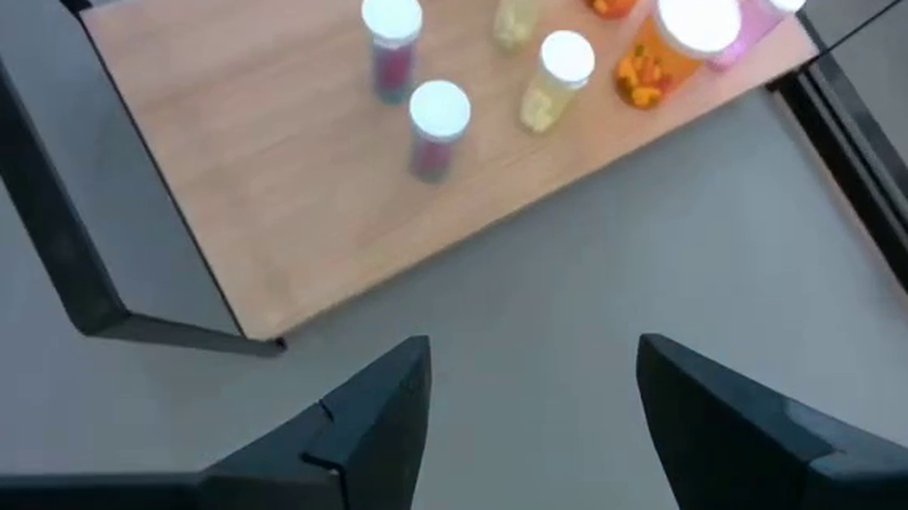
Measured across, the white cap @ (439, 102) comes to 2.6 centimetres.
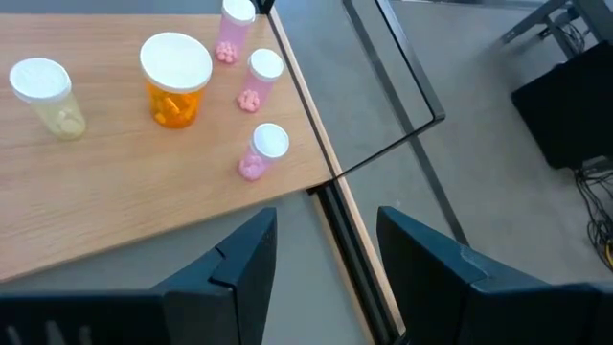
Measured across, the small pink bottle @ (269, 145) comes to 2.0 centimetres.
